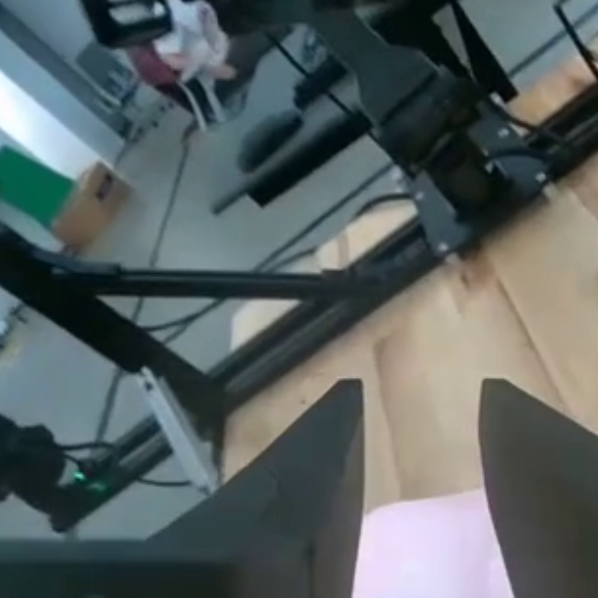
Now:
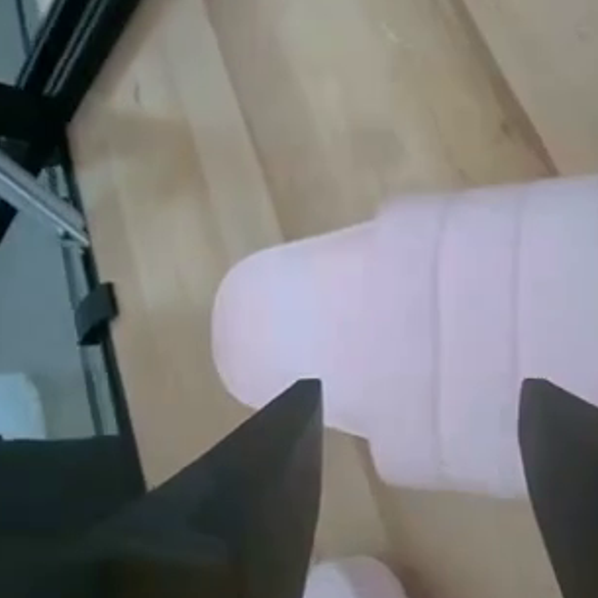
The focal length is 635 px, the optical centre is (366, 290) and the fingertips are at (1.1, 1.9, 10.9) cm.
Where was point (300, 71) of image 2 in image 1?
[439, 404]
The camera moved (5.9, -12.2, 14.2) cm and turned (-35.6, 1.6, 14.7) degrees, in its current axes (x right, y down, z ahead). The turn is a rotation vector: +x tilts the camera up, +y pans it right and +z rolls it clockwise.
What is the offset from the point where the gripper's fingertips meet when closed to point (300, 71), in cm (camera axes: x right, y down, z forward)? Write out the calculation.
Match in image 1: (439, 404)
Lens distortion: small
Without the rotation = (439, 404) rotated by (35.6, -1.6, -14.7) degrees = (401, -30)
Parallax in x = 401 - 300 = 101 px
Pixels from centre = 401 - 366 = 35 px
Depth = (focal length · move right - pixels from centre · move ahead) / parallax = (635 · 5.9 - 35 · 14.2) / 101 = (3746.5 - 497) / 101 = 3249.5 / 101 = 32.2 cm
Right of the camera = (x - centre x) · depth / focal length = (300 - 366) · 32.2 / 635 = -3.3 cm
Down from the camera = (y - centre y) · depth / focal length = (71 - 290) · 32.2 / 635 = -11.1 cm
Offset = (right, down, depth) - fingertips = (-3.3, -11.1, 32.2) - (1.1, 1.9, 10.9) = (-4.4, -13.0, 21.3) cm
Would the fingertips close on that exact spot? no
